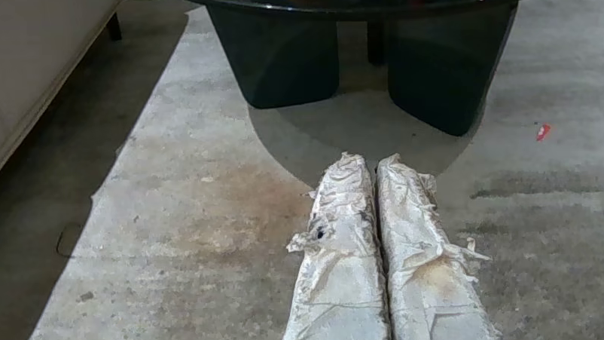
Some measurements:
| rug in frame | 1 |
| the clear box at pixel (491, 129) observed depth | Clear box not visible |
